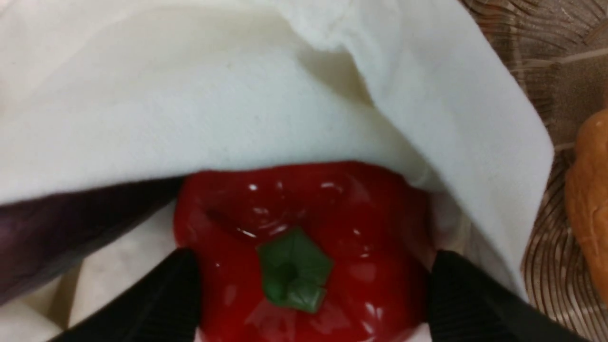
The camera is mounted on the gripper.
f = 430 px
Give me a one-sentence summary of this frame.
A shiny red pepper with a green stem sits between dark gripper tips, surrounded by white fabric, with a dark purple item on the left and part of an orange-brown item on the right.
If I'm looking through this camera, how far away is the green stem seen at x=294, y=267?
103 mm
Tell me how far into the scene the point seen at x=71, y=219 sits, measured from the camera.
101 mm
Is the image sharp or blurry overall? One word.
Blurry
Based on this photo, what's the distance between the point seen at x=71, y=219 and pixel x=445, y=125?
88 mm
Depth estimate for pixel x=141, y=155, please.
89 mm
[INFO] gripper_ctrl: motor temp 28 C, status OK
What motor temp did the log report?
28 C
